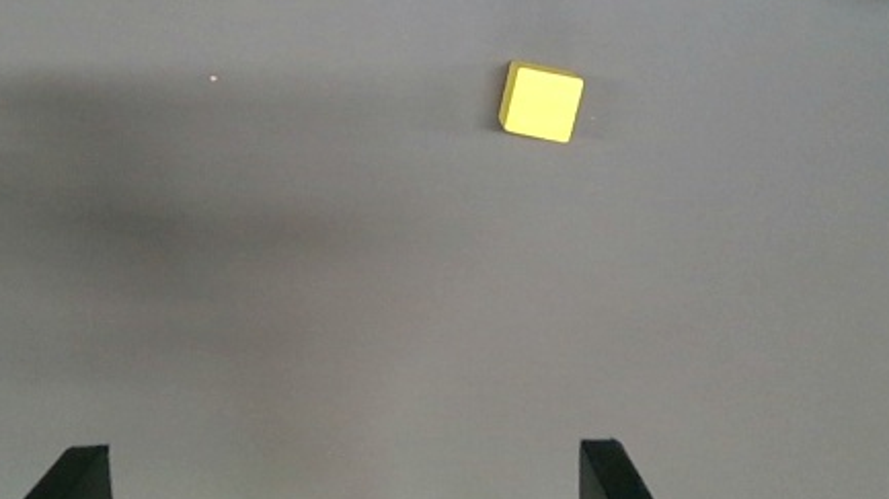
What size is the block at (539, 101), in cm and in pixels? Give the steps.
Physical size ≈ 5.6 cm
Opposite edges: (503, 94), (577, 110)
Apparent size = √((577 - 503)² + (110 - 94)²) = 76 px
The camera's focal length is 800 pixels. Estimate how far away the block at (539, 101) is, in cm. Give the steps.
Depth = focal length · physical size / apparent size = 800 · 5.6 / 76 = 58.9 cm
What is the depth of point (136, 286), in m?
0.685
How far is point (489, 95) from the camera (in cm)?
63.8
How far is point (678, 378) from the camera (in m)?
0.692
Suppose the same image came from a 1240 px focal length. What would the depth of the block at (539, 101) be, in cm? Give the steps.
Depth = focal length · physical size / apparent size = 1240 · 5.6 / 76 = 91.4 cm
